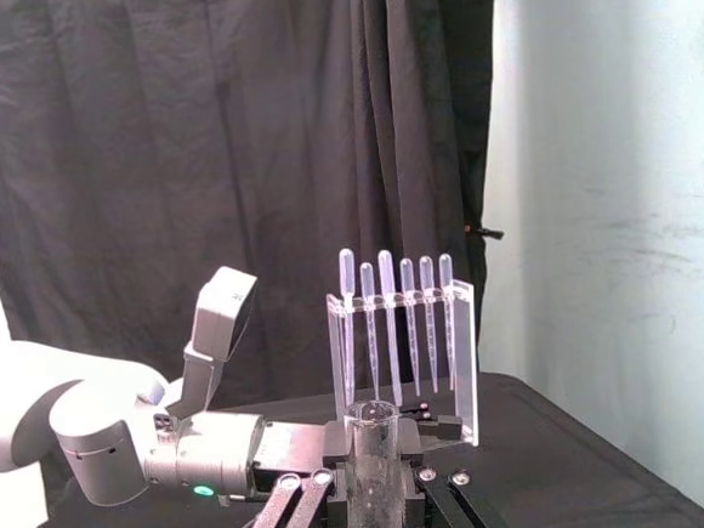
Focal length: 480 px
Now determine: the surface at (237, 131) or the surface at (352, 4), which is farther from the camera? The surface at (237, 131).
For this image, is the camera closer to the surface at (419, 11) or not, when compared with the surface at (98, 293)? Yes.
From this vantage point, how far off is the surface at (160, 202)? 118.6 centimetres.
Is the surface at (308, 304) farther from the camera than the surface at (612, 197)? Yes.
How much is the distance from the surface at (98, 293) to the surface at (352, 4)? 93.0 centimetres.
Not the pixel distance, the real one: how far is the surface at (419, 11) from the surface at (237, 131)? 51.9 centimetres.
